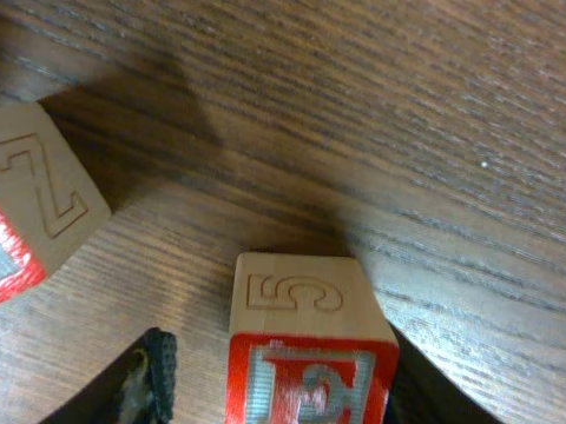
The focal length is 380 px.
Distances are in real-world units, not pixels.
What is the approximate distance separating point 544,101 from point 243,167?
6.7 centimetres

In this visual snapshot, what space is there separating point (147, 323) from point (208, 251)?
0.090 feet

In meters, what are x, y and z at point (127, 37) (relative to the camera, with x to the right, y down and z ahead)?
(-0.032, -0.036, 0.076)

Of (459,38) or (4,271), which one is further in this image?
(459,38)

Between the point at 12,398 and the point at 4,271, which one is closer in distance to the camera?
the point at 4,271

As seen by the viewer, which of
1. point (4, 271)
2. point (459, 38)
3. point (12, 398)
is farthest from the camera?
point (12, 398)

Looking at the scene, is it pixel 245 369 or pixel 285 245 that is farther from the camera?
pixel 285 245

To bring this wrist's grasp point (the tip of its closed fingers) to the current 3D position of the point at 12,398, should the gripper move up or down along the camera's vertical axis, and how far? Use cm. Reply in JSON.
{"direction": "down", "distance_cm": 2.1}

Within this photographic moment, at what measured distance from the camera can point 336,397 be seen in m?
0.07

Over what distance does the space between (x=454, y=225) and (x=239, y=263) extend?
0.172ft

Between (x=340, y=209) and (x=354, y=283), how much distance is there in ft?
0.06

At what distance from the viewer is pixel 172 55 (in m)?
0.08

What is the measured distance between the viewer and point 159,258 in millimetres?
93

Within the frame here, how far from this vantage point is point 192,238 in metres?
0.09

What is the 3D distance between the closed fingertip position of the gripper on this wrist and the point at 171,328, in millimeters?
24

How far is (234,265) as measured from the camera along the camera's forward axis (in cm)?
9.5

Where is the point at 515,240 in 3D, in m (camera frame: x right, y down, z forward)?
(0.057, 0.007, 0.097)

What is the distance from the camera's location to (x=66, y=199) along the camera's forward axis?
73 millimetres

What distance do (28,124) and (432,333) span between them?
10.9cm

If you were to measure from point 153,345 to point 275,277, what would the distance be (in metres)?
0.03

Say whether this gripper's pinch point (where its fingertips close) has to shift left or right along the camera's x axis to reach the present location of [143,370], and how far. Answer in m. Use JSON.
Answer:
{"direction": "left", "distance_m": 0.023}

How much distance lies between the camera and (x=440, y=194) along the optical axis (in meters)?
0.09

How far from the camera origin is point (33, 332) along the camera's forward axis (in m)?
0.10

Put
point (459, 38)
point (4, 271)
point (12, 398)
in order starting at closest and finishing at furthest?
point (4, 271)
point (459, 38)
point (12, 398)

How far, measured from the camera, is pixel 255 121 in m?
0.08

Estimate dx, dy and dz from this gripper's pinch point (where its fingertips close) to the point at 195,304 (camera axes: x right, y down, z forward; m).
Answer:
(-0.016, -0.010, 0.004)

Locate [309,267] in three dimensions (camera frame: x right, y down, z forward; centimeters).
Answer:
(0.6, 1.3, 9.0)
